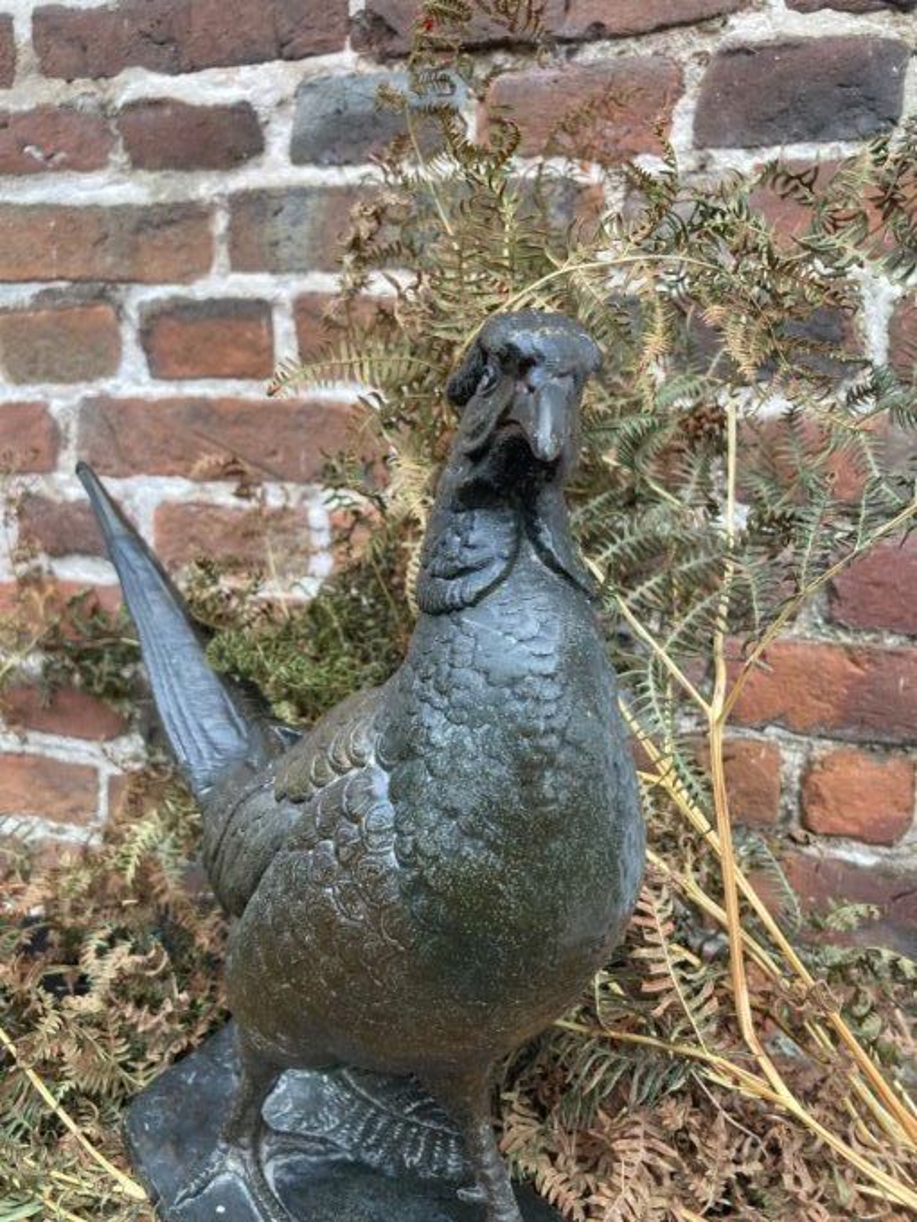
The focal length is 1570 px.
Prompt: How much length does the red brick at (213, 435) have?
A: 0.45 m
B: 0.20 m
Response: B

